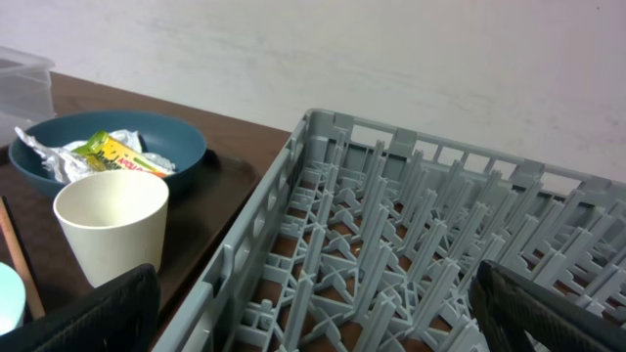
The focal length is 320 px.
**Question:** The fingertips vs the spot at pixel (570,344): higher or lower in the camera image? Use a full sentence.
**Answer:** The fingertips are higher in the camera image.

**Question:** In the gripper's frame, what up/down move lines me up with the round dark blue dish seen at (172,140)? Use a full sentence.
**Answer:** In the gripper's frame, the vertical correction needed to align with the round dark blue dish seen at (172,140) is 75 mm down.

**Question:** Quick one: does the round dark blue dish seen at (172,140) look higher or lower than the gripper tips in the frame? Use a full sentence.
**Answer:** In the frame, the round dark blue dish seen at (172,140) appears higher than the gripper tips.

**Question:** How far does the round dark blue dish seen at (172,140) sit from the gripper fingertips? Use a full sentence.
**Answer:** Measured at the fingertips, my distance to the round dark blue dish seen at (172,140) is 425 mm.

